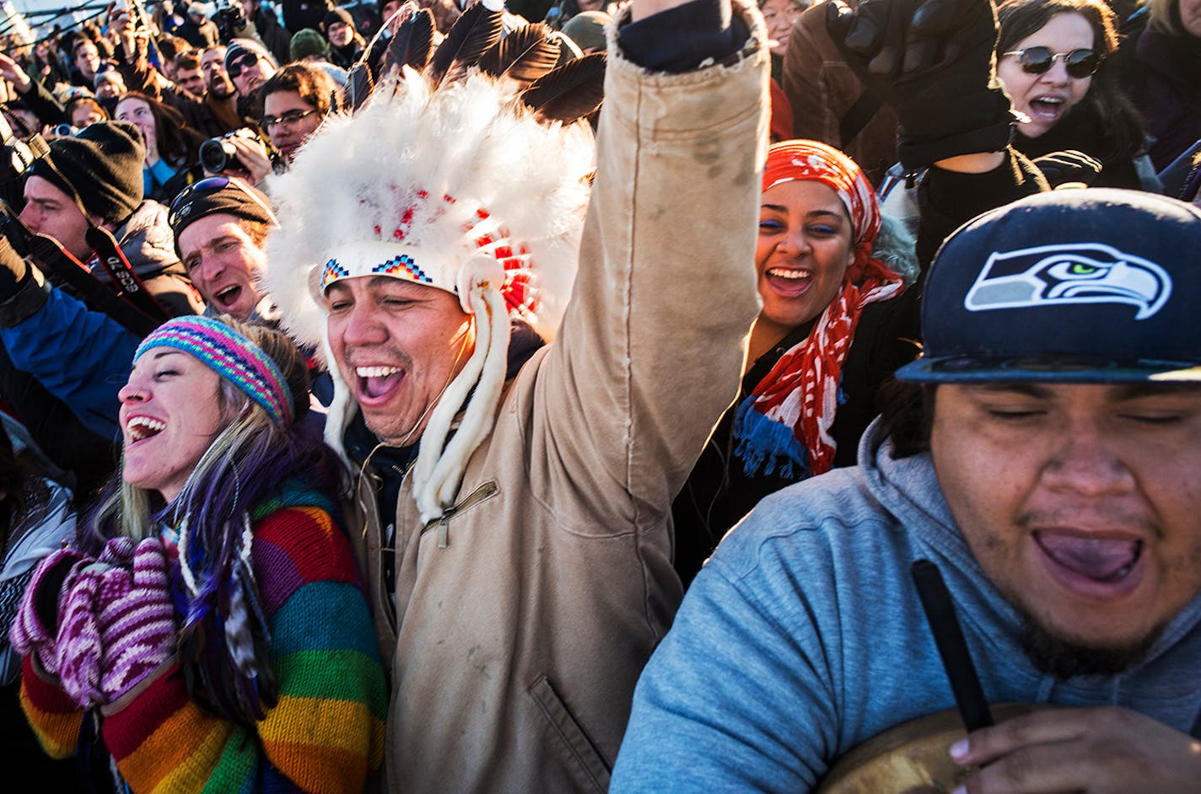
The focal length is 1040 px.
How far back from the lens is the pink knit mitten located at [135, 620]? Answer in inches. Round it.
46
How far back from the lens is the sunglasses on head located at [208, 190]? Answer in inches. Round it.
81
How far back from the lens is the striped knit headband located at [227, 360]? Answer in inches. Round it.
55
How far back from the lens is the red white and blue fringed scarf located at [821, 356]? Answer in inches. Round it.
54
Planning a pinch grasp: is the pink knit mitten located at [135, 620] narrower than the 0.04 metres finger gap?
no
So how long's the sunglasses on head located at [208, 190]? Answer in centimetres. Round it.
18
